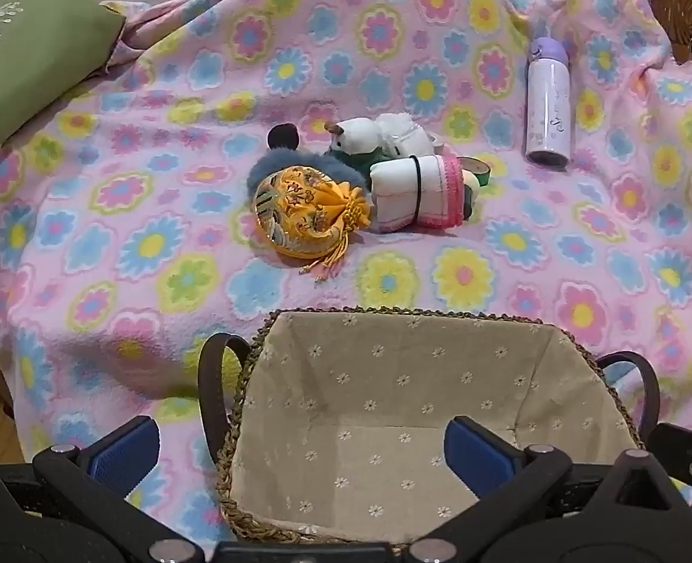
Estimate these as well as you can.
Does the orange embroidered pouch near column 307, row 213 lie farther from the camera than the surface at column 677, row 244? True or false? false
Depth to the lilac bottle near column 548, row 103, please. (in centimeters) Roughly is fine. 53 centimeters
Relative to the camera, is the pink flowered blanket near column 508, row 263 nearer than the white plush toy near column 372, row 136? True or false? true
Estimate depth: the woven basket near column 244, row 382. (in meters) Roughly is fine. 0.25 meters
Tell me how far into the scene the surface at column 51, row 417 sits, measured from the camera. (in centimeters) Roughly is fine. 31 centimeters
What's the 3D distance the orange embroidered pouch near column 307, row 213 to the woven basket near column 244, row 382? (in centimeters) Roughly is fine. 14 centimeters
